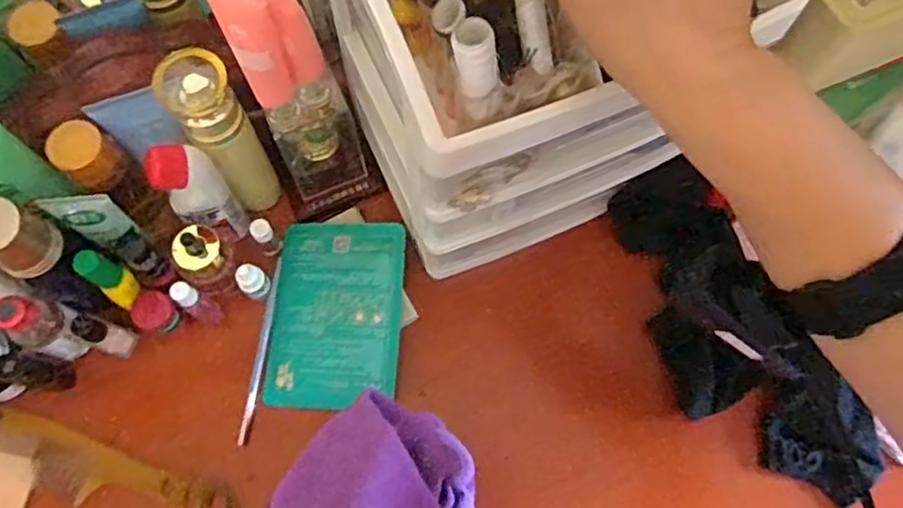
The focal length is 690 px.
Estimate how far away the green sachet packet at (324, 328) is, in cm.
54.4
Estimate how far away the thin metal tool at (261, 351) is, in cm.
54.4
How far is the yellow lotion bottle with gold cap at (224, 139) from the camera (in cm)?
50.0
